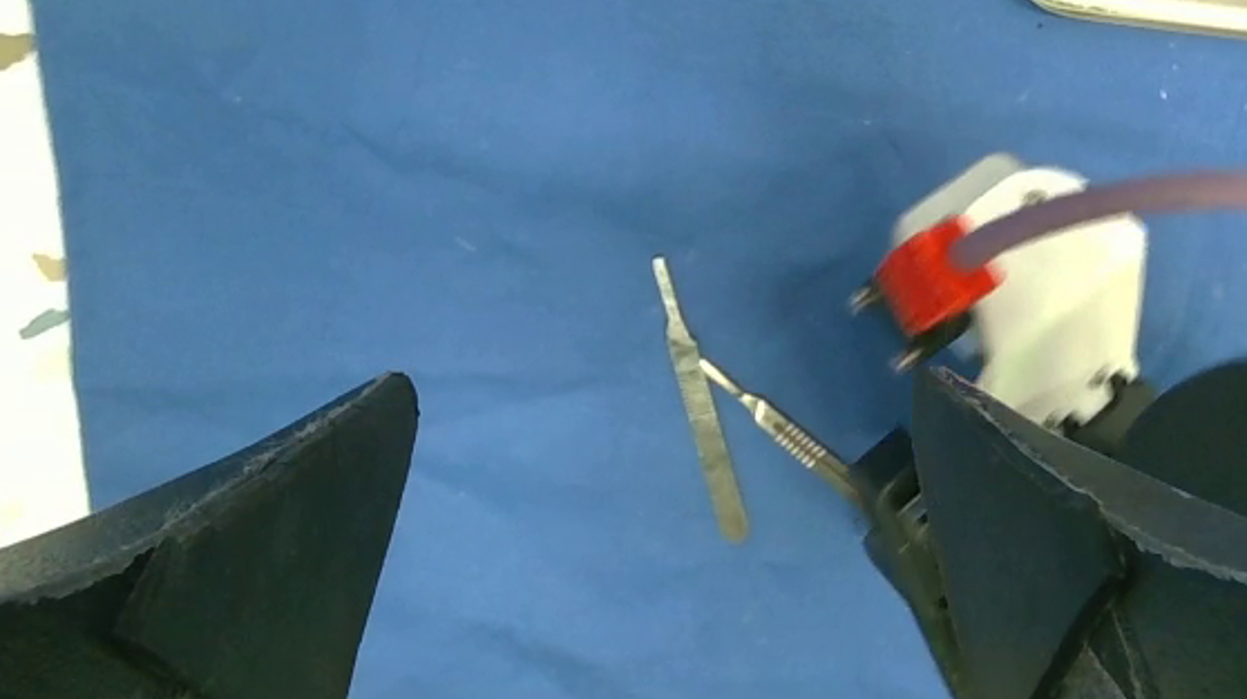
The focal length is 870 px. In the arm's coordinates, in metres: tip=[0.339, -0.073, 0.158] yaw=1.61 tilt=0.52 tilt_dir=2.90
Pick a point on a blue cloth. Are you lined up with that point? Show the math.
Blue cloth: at (452, 10)
Where the gripper would land: (610, 170)
Offset right in the image ≈ -0.045 m
Offset up in the image ≈ 0.051 m
Image right, in the arm's axes = (cos(yaw), sin(yaw)) = (cos(1.61), sin(1.61)) = (-0.039, 0.999)
Image up, in the arm's axes = (-sin(yaw), cos(yaw)) = (-0.999, -0.039)
Move = offset right * image right + offset up * image up = -0.045 * (-0.039, 0.999) + 0.051 * (-0.999, -0.039) = (-0.049, -0.047) m
Target = tip + move = (0.339, -0.073) + (-0.049, -0.047) = (0.290, -0.120) m
Distance to move = sqrt((-0.049)^2 + (-0.047)^2) = 0.068 m
Lined up (within 0.02 m)? 0.068 >= 0.02, so no
